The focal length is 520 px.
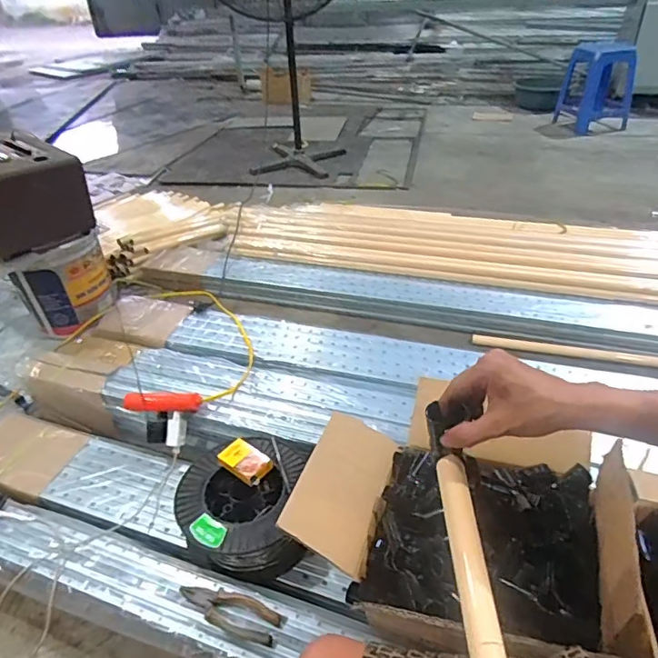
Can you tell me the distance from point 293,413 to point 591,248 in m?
1.091

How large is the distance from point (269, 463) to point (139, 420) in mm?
427

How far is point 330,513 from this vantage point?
78.7 cm

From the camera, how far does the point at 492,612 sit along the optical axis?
41.5 cm

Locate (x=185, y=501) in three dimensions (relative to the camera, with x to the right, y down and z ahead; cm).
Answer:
(-25.4, 30.5, 91.6)

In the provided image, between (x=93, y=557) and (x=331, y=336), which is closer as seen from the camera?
(x=93, y=557)

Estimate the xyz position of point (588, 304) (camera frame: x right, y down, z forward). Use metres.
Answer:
(0.725, -0.067, 1.446)

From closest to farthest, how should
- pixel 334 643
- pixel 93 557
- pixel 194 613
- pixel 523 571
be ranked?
pixel 334 643
pixel 523 571
pixel 194 613
pixel 93 557

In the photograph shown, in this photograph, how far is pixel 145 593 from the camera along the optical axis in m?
0.811

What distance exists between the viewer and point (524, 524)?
734 mm

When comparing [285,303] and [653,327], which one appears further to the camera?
[285,303]

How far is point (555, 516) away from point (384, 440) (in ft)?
0.973

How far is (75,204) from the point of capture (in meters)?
1.386

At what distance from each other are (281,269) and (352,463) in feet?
3.117

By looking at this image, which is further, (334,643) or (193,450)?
(193,450)

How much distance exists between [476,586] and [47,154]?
140.0 centimetres

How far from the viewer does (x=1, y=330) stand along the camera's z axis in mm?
1670

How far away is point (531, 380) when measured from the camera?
0.455m

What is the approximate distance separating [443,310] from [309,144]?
1.598m

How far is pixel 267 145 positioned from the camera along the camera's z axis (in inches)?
109.90

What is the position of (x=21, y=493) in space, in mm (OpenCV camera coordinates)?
(-636, 339, 1069)

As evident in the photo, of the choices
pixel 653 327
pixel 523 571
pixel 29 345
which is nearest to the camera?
pixel 523 571

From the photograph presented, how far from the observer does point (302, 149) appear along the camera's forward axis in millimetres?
2685
